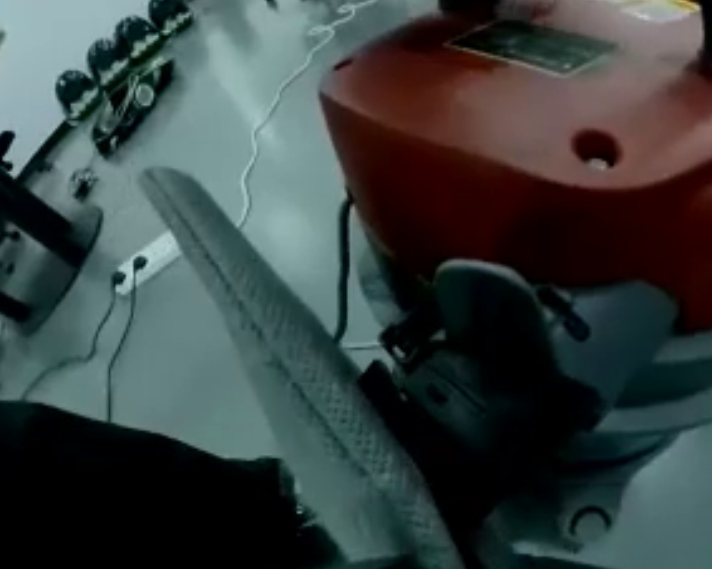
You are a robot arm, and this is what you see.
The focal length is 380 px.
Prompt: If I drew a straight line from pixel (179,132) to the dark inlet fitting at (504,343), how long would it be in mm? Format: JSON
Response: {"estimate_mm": 1762}

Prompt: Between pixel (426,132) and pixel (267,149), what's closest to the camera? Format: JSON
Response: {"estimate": "pixel (426,132)"}

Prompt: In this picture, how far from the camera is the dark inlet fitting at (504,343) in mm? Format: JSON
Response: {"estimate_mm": 103}

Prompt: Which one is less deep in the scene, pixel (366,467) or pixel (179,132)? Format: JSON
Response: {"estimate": "pixel (366,467)"}

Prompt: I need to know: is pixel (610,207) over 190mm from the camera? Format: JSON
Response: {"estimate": false}

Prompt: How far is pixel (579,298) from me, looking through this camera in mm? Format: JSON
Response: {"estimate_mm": 104}

